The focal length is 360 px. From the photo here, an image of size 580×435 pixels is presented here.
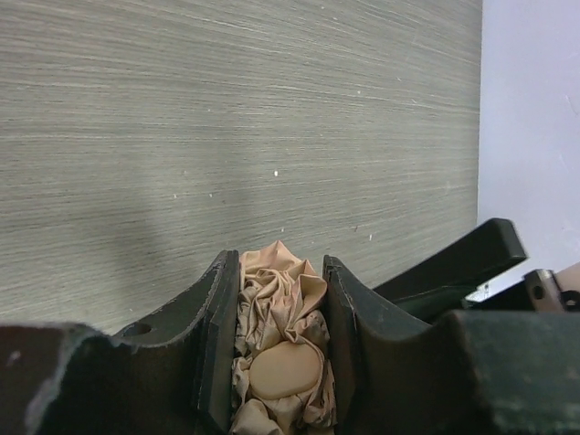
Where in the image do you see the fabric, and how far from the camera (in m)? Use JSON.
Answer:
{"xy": [277, 291], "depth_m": 0.126}

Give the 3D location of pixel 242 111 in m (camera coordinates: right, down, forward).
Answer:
(-0.047, -0.103, 0.352)

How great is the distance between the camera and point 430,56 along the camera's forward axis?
56.9 cm

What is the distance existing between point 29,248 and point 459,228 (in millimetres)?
669

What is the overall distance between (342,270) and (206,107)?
25.4 cm

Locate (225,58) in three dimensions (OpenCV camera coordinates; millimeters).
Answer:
(-61, -150, 336)

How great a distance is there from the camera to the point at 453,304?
0.678ft

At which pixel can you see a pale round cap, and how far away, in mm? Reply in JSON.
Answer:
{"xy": [286, 373], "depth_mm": 106}

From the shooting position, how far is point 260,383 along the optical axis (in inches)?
4.17

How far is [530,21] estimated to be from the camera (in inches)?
25.83

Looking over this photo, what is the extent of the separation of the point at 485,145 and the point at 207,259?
0.649 m

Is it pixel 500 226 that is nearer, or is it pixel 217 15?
pixel 500 226

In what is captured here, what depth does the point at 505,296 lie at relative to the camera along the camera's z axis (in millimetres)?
194

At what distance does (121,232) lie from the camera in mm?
287

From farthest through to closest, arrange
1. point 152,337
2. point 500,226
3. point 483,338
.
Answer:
point 500,226, point 152,337, point 483,338

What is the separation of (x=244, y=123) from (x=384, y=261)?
0.297 metres

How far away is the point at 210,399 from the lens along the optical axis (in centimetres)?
7.9

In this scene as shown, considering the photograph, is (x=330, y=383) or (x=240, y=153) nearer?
(x=330, y=383)

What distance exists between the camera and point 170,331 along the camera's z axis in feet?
0.237
